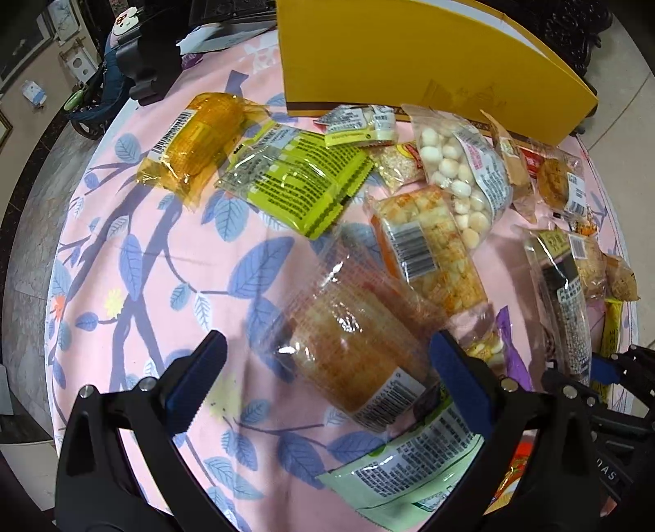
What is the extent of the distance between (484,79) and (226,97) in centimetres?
21.6

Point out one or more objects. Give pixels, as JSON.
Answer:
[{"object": "clear-wrapped cake pack", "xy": [351, 348]}]

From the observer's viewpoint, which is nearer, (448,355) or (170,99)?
(448,355)

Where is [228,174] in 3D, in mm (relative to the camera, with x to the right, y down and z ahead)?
(-70, -60, 162)

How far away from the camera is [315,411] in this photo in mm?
128

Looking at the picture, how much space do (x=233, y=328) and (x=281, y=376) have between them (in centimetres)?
4.1

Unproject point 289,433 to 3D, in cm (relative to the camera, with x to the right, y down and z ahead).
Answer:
(-2.3, 10.4, 12.3)

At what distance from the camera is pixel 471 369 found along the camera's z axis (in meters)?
0.075

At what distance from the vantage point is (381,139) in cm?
15.6

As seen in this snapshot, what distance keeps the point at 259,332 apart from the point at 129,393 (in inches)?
3.61

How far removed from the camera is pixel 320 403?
5.13 inches

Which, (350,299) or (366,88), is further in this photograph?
(366,88)

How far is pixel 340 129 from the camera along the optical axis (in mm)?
150

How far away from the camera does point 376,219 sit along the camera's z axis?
144 mm

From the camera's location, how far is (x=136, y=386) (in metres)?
0.058

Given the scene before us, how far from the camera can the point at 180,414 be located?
0.061 metres

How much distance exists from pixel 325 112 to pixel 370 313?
0.174m
